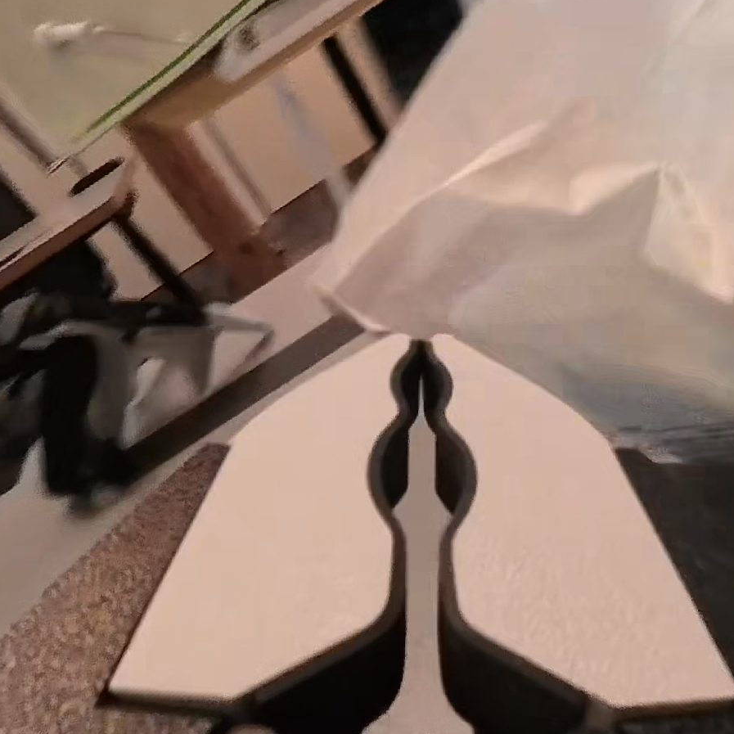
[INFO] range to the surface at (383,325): 17cm.
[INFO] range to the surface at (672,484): 9cm.
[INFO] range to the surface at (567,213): 12cm.
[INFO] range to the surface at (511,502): 8cm.
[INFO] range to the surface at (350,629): 7cm.
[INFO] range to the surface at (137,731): 6cm.
